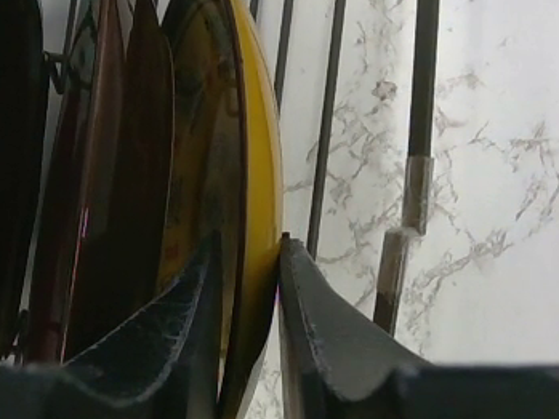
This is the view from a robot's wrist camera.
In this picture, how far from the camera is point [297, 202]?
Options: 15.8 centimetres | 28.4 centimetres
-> 28.4 centimetres
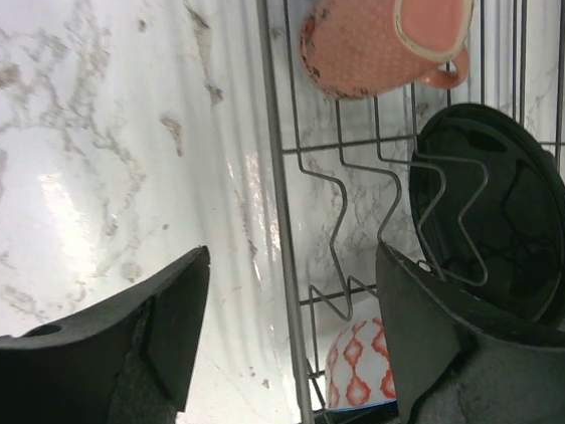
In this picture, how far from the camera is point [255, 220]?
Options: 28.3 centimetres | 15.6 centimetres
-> 28.3 centimetres
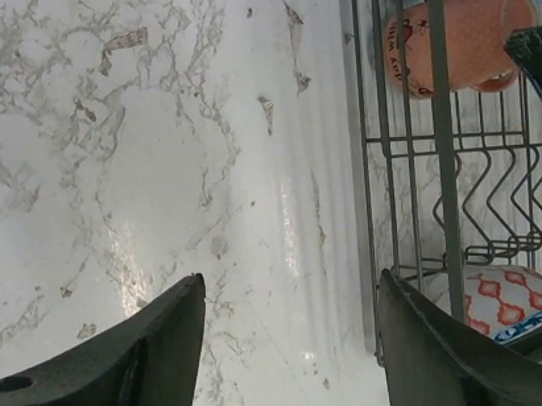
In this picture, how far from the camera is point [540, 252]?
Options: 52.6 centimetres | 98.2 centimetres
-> 52.6 centimetres
